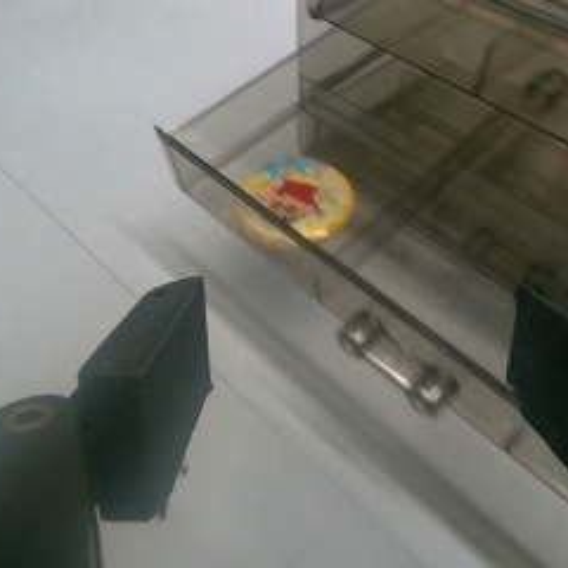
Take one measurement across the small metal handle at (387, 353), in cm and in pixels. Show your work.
True size: about 3.4 cm
Opposite edges: (348, 321), (444, 401)
Size in the image = sqrt((444 - 348)^2 + (401 - 321)^2) = 125 px
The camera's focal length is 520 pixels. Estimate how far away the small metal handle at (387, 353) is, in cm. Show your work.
Distance = focal length * true size / size in the image = 520 * 3.4 / 125 = 14.1 cm
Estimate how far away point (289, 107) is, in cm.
21.7
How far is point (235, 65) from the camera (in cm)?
30.8
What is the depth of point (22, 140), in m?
0.266
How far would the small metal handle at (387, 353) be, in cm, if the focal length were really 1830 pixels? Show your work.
Distance = focal length * true size / size in the image = 1830 * 3.4 / 125 = 49.8 cm
